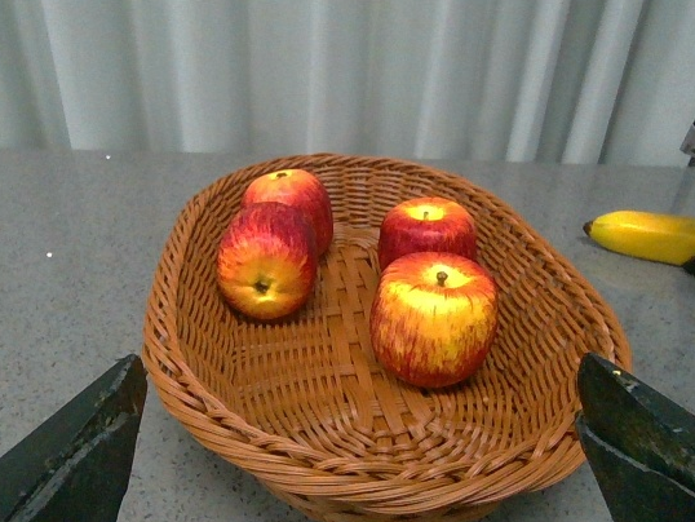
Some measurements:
Input: Quick check: the curved banana or the smaller apple at pixel [424, 224], which is closer to the claw?
Output: It would be the smaller apple.
